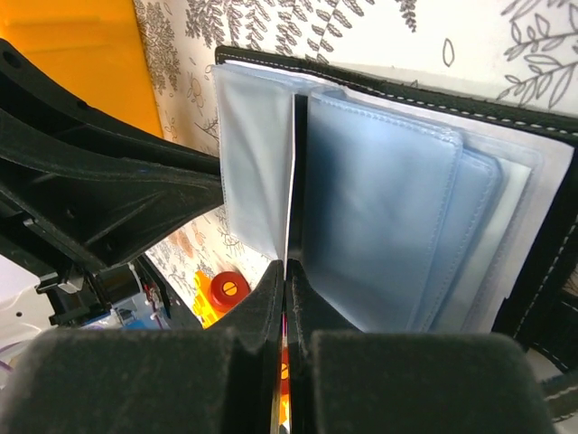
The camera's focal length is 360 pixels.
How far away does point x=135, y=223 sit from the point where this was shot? 19.0 cm
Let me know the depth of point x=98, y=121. 17.2 cm
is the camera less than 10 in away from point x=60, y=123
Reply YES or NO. YES
